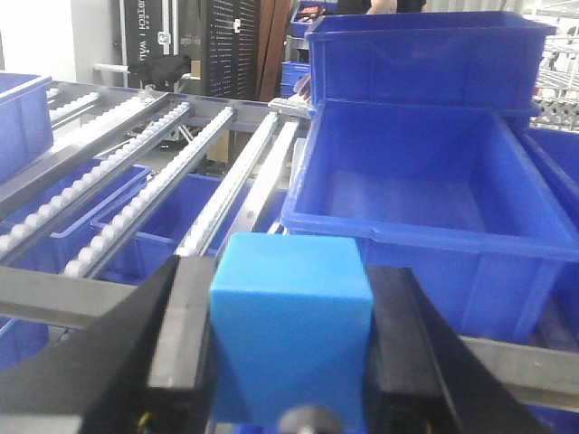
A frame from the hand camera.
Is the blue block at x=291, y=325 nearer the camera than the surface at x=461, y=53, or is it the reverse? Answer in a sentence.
In the comparison between the blue block at x=291, y=325 and the surface at x=461, y=53, the closer to the camera is the blue block at x=291, y=325.
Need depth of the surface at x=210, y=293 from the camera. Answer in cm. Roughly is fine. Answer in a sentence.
The surface at x=210, y=293 sits 9 centimeters from the camera.
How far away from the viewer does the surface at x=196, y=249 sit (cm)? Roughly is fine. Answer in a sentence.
Seen from the camera, the surface at x=196, y=249 lies at a depth of 77 centimeters.
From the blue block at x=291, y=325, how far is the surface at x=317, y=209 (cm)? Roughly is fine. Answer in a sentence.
The estimated distance from the surface at x=317, y=209 to the blue block at x=291, y=325 is 69 centimeters.
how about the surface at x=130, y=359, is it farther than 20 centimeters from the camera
No.
